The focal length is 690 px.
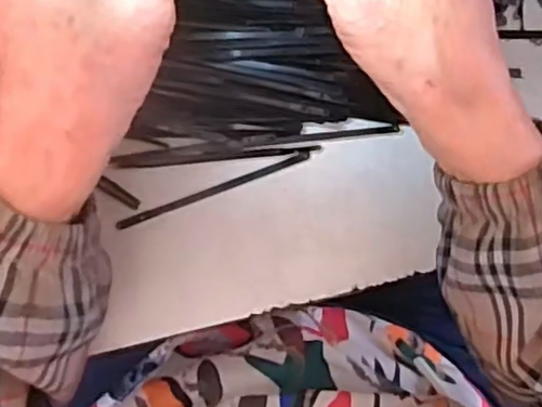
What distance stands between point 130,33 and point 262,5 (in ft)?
0.346

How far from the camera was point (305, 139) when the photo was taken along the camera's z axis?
34.7cm

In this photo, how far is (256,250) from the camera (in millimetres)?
351

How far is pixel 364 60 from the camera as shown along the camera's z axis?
0.861 feet

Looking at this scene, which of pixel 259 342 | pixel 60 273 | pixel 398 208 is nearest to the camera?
pixel 60 273

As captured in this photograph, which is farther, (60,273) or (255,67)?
(255,67)

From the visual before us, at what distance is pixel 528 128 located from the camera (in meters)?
0.268

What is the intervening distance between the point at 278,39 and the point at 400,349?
0.685 ft

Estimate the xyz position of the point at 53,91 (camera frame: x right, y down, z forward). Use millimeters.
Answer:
(-70, -36, 228)

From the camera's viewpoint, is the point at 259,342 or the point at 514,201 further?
the point at 259,342

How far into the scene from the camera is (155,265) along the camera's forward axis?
346 mm

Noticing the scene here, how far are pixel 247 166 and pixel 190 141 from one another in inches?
1.19

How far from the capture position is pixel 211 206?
348 millimetres

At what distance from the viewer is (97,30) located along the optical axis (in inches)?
9.11

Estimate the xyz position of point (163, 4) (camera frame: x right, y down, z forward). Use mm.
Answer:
(-37, -69, 243)

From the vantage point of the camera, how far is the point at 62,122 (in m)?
0.233

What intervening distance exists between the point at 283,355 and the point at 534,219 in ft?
0.572

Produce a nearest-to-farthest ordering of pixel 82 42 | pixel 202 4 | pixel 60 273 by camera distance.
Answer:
pixel 82 42
pixel 60 273
pixel 202 4

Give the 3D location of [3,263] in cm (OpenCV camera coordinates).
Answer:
(-9.1, 2.0, 24.1)

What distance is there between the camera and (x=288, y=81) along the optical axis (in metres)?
0.334

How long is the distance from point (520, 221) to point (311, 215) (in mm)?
114

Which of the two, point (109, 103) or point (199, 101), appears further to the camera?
point (199, 101)

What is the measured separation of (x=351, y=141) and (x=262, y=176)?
4.8 cm
